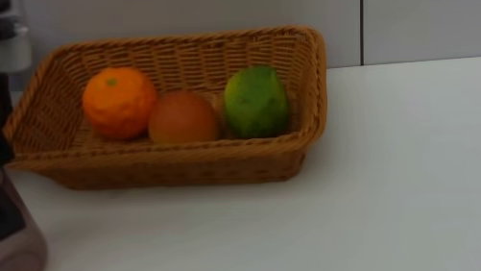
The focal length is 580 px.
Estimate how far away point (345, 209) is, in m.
0.52
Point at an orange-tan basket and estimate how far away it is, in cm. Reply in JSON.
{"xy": [174, 167], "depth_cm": 52.0}
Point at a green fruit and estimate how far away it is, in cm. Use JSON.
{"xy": [254, 101], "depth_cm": 53.0}
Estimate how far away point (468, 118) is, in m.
0.58
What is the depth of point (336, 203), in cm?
52.1
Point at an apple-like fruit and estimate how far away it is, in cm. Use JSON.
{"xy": [184, 118], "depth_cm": 53.4}
